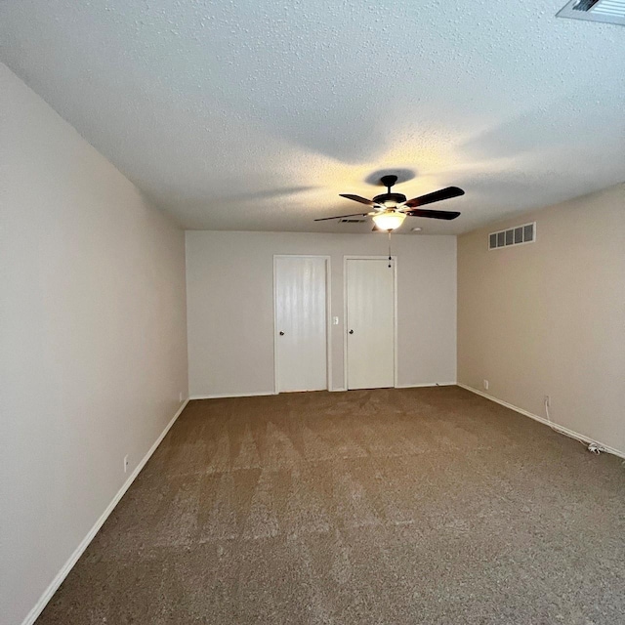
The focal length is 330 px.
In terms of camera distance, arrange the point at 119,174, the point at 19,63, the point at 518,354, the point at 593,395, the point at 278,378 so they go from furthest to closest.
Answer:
the point at 278,378, the point at 518,354, the point at 593,395, the point at 119,174, the point at 19,63

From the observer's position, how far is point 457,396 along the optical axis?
4672 millimetres

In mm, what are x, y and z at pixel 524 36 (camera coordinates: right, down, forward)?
(800, -1039, 1236)

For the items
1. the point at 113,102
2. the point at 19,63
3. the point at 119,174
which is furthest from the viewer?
the point at 119,174

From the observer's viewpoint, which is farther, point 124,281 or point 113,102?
point 124,281

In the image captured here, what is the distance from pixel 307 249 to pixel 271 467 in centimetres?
310

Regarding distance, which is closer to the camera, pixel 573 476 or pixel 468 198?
pixel 573 476

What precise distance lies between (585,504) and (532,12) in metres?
2.84

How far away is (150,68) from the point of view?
139 cm

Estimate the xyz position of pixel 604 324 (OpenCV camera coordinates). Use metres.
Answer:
(2.68, 0.11, 3.00)

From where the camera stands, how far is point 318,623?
1.46 m

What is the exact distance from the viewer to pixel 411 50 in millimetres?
1299

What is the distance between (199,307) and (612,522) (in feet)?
15.1

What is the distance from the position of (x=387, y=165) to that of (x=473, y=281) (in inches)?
122

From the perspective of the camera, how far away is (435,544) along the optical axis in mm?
1911

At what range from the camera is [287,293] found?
4918 mm

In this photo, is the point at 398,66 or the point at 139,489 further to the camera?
the point at 139,489

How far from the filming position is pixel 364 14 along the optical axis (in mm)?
1133

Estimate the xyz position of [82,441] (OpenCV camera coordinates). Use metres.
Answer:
(-1.33, 0.75, 1.90)

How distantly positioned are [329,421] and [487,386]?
2.39 meters

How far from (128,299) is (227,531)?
6.10 ft

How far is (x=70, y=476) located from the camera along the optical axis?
178cm

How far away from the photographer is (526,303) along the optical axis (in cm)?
386
